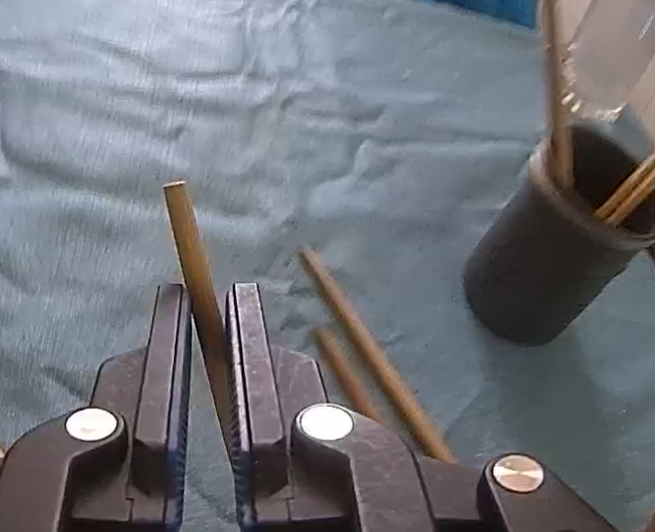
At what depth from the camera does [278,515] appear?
73 mm

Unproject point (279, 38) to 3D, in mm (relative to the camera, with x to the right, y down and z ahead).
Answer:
(-35, -176, 457)

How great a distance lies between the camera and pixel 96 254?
0.939ft

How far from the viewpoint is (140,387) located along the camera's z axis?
0.300ft

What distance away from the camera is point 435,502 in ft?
0.250

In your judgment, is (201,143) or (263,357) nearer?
(263,357)

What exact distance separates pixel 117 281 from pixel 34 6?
253mm

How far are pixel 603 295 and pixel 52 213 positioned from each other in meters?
0.345

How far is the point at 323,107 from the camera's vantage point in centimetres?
41.7

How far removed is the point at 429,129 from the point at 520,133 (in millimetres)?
93

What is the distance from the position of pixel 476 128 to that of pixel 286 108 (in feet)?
0.510

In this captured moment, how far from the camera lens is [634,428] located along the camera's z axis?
32.9 centimetres

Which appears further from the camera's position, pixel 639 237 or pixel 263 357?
pixel 639 237

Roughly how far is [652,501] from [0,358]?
0.345 meters

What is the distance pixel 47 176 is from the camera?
0.992 feet

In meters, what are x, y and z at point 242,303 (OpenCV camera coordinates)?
(-0.016, 0.007, 0.114)

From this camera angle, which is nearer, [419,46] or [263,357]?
[263,357]

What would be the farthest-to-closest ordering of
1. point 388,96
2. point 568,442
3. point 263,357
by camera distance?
1. point 388,96
2. point 568,442
3. point 263,357

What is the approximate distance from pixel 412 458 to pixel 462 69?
0.488 metres

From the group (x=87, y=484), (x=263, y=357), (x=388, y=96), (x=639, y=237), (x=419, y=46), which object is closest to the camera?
(x=87, y=484)

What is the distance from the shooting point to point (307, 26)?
0.478m

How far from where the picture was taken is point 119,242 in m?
0.295

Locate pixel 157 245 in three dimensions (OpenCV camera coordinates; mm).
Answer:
(-85, -9, 303)
